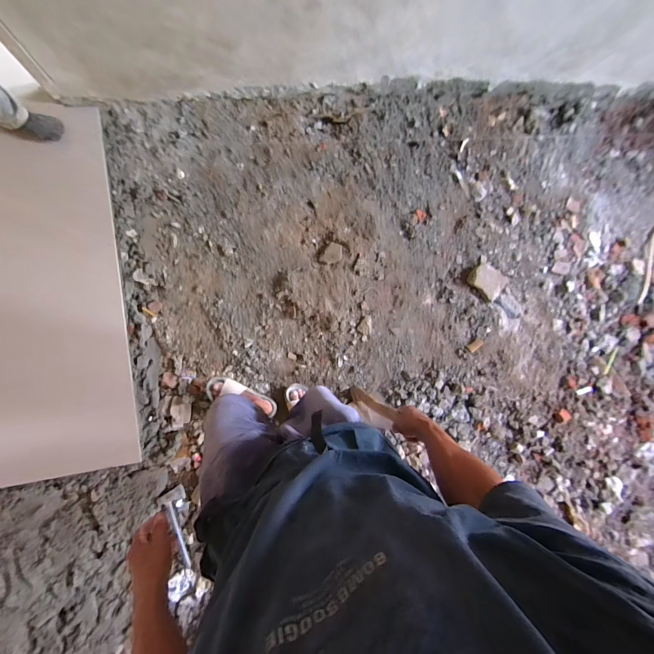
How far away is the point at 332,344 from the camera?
1304mm

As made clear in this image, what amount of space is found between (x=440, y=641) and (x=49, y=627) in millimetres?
1648

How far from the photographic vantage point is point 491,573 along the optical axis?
20.0cm

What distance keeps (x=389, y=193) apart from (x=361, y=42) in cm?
51.1

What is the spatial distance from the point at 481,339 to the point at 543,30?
3.774 ft

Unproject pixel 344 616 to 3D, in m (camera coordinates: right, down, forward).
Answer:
(0.011, 0.187, 0.201)

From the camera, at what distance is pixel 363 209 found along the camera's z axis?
133.8cm

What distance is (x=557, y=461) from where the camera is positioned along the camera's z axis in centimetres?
136.0

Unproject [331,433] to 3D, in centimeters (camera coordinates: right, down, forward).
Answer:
(0.9, 19.3, 56.5)

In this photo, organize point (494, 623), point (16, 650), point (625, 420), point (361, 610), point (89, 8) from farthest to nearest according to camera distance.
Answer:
1. point (625, 420)
2. point (16, 650)
3. point (89, 8)
4. point (361, 610)
5. point (494, 623)

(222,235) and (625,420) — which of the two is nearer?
(222,235)

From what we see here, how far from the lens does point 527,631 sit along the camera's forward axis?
0.168m

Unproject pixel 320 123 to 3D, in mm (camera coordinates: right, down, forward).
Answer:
(-29, -864, 1326)

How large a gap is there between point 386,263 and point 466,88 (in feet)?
2.748

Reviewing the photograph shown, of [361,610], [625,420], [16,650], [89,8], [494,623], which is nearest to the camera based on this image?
[494,623]

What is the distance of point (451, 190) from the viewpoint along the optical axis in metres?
1.413

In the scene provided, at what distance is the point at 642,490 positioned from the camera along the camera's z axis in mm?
1404

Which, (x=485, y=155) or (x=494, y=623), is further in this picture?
(x=485, y=155)

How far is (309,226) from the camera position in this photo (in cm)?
130.8

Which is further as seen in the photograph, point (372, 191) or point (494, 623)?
point (372, 191)

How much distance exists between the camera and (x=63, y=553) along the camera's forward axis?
1.114 metres

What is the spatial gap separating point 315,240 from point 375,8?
0.742 metres

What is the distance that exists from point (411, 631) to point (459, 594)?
3.6 cm
